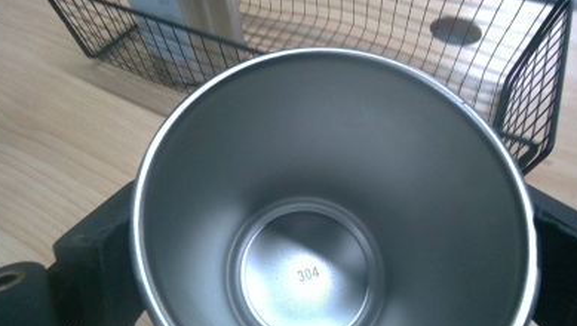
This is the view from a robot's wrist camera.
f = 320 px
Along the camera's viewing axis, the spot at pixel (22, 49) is 35 centimeters out.
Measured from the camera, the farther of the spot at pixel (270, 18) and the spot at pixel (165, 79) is the spot at pixel (270, 18).
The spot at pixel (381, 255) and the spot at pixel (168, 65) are 25 centimeters apart.
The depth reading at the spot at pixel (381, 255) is 10 centimeters.
